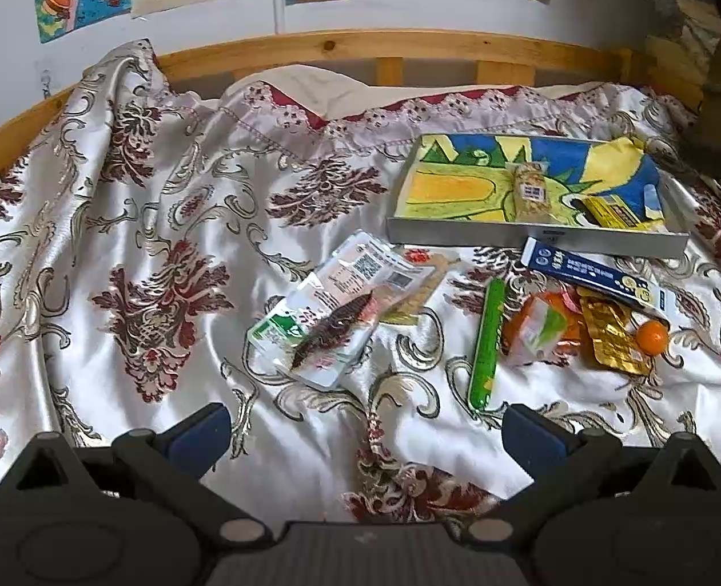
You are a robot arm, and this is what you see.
sensor-to-yellow-black pack at column 613, row 211 distance: 44.6 centimeters
distance between the orange packet at column 536, row 330 and the white pouch at column 329, row 308: 17.4 centimeters
the shallow tray at column 536, row 238 range from camera: 42.5 centimeters
depth separation the orange packet at column 536, row 330 to the white pouch at column 329, row 308: 4.8 centimeters
camera depth of the green stick at column 486, row 342: 34.2 centimeters
farther from lens, the blue box at column 593, row 273 or the gold wrapper at column 613, row 336: The blue box
camera-to-point at column 88, row 106 distance: 45.0 centimeters
farther-by the point at column 77, row 44 vs the point at column 552, row 260: 23.9 centimeters
